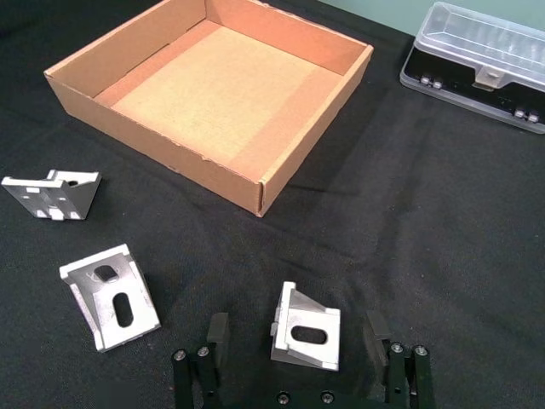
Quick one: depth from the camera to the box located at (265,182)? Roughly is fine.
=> approx. 21 cm
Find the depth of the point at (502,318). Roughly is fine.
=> approx. 22 cm
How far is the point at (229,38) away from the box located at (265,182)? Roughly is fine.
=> approx. 23 cm
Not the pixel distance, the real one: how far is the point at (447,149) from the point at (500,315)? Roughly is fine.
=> approx. 15 cm
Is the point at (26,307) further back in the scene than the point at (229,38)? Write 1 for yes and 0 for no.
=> 0
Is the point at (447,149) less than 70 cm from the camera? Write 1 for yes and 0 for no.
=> 1
